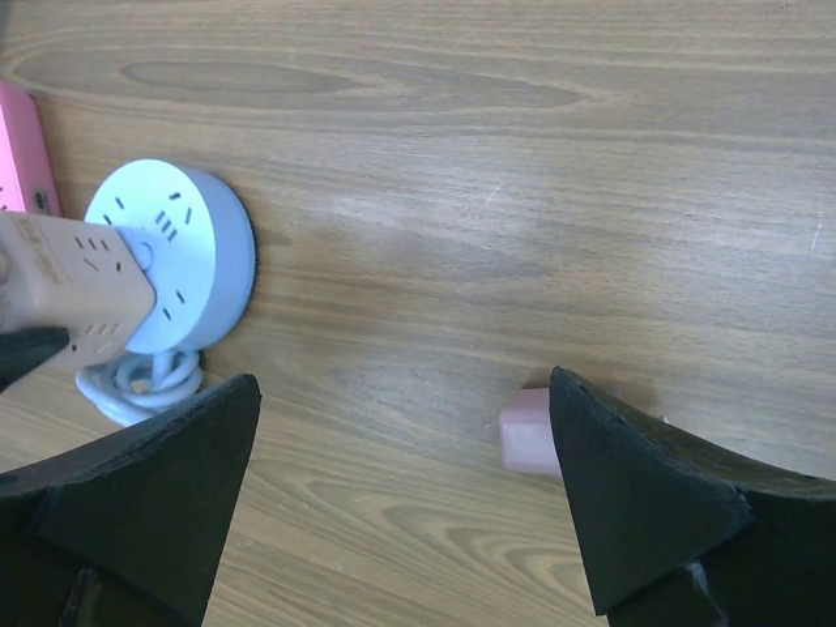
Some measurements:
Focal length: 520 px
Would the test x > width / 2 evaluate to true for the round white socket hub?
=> no
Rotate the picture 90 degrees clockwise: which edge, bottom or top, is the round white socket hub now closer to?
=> top
